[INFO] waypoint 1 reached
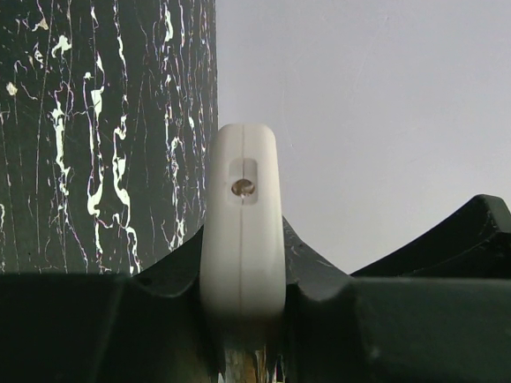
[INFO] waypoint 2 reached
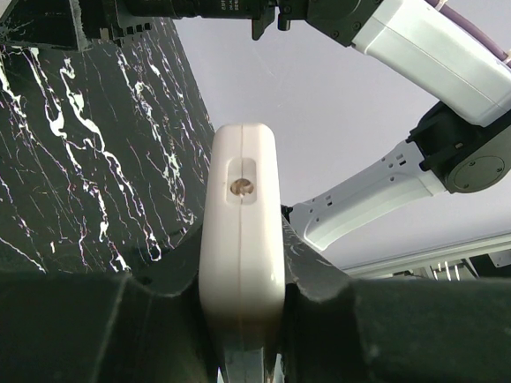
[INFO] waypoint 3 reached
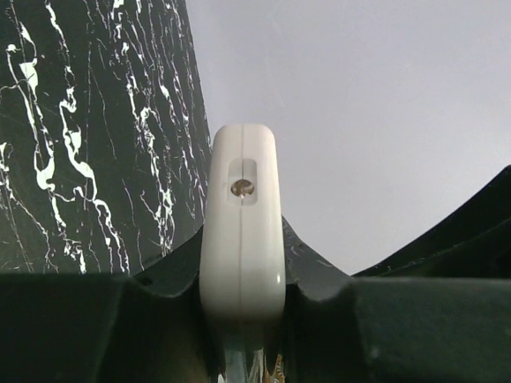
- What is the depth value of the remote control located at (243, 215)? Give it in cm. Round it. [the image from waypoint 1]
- 7 cm.
